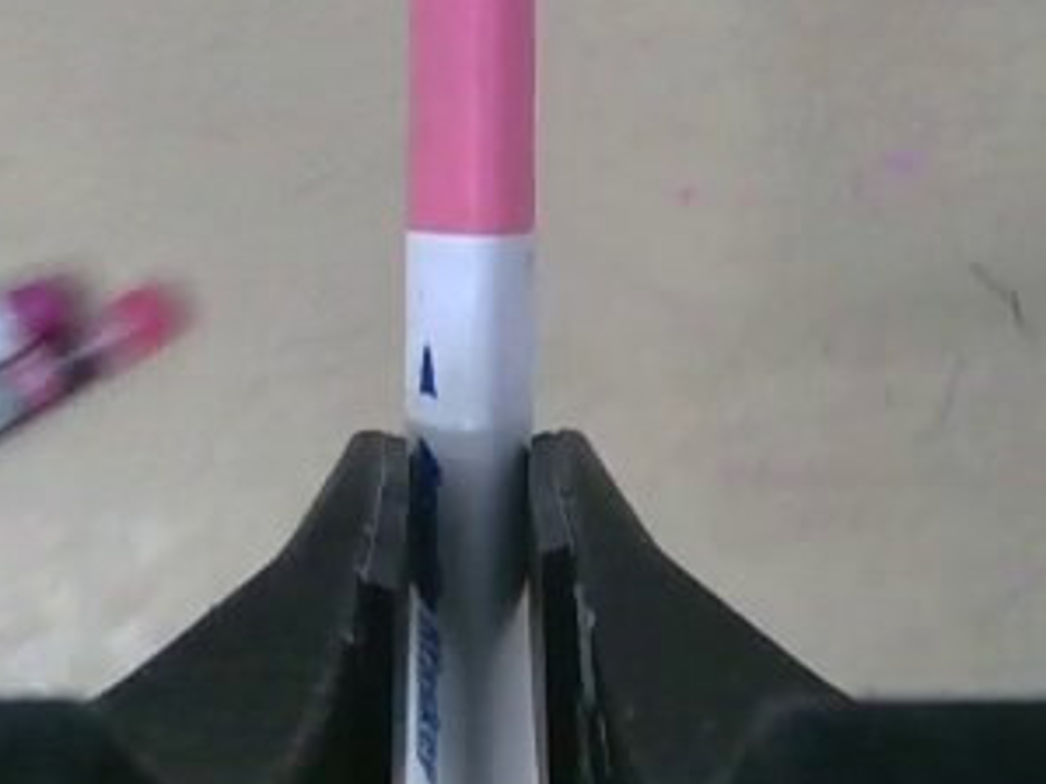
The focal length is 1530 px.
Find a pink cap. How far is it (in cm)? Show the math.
Location: (470, 117)
Endpoints: (411, 73), (533, 73)
Span in the image = 533 - 411 = 122 px
True span ≈ 1.2 cm
Depth = focal length * true span / span in the image = 1530 * 1.2 / 122 = 15.0 cm
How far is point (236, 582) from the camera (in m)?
0.248
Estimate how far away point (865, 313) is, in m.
0.239
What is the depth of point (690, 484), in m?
0.240
